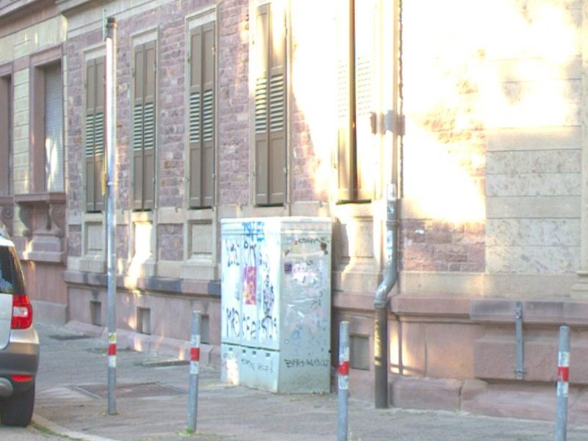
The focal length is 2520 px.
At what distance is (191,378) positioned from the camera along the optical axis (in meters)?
22.0

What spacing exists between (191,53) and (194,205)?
178 centimetres

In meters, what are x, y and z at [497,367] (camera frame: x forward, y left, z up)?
(20.86, -1.69, -1.21)

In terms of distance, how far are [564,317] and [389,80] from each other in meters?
3.40

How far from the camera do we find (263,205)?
24.3 m

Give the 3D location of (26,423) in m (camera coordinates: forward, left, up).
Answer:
(17.46, 1.86, -1.40)

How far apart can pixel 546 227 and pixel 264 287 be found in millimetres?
4443

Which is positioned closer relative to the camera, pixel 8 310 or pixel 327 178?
pixel 8 310

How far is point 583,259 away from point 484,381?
152 cm

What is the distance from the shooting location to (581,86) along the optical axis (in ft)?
66.4

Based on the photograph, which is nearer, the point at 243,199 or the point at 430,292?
the point at 430,292

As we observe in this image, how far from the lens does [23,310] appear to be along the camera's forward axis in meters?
20.5

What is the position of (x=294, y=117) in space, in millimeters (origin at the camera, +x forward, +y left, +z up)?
(25337, -7, 1031)

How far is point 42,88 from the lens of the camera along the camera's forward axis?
38.6 metres

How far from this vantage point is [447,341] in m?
21.3

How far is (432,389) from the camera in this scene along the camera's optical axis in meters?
20.4

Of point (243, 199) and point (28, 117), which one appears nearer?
point (243, 199)

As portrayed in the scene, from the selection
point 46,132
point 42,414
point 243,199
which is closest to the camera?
point 42,414

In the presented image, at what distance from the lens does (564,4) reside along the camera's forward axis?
66.7 feet

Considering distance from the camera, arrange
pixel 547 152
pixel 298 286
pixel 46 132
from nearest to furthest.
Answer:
pixel 547 152 → pixel 298 286 → pixel 46 132

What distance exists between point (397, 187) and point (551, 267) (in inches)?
89.4

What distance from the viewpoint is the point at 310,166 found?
24.8 meters

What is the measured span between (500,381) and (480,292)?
0.79m
